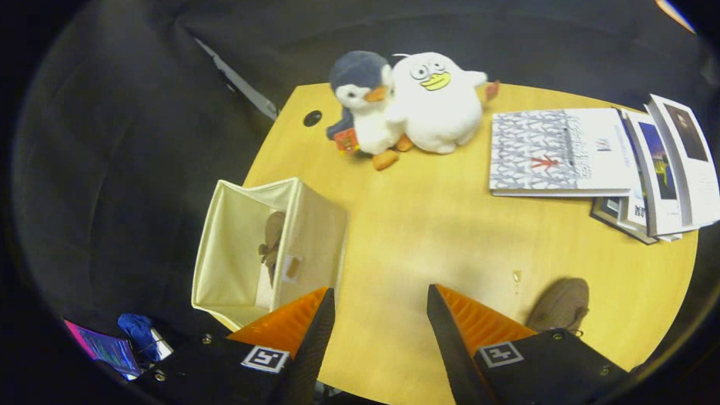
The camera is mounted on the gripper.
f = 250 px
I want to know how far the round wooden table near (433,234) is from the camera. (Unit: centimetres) 40.5
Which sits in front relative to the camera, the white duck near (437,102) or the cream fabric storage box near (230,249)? white duck
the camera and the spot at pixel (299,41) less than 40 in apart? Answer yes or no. Yes
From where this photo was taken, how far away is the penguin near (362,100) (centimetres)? 34.9
